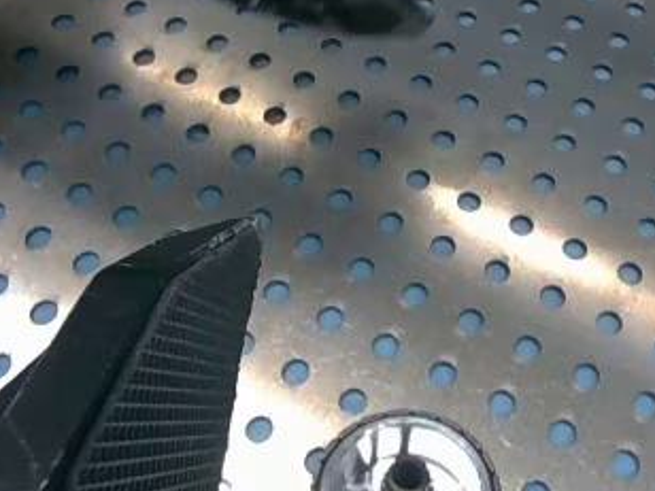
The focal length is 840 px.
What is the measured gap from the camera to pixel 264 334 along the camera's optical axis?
0.21 m

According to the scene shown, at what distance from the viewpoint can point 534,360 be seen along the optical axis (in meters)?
0.20

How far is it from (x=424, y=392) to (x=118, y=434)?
0.457ft

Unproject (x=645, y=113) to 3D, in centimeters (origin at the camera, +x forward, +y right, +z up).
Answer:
(23.9, 9.4, 3.9)

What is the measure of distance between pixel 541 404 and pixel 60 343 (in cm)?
14.6

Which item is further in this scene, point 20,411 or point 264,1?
point 264,1

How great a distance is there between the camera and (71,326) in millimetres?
76

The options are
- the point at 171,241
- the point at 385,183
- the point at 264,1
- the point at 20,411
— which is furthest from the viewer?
the point at 385,183

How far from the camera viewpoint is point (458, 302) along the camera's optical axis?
0.699ft

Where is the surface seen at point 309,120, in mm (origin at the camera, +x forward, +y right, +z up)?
(245, -5, 36)

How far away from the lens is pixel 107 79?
0.832ft

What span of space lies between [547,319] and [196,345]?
140 mm

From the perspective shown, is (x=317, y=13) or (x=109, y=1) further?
(x=109, y=1)

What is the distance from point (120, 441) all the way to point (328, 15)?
147 mm

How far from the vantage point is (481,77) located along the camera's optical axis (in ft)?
0.82

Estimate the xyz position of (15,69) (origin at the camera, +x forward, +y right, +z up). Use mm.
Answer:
(256, -90, 52)

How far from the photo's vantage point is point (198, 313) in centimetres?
8.7

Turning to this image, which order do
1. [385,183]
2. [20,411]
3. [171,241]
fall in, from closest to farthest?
[20,411]
[171,241]
[385,183]

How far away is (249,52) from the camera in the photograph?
0.26 m

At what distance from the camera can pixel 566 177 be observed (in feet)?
0.75

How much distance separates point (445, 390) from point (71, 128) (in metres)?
0.13
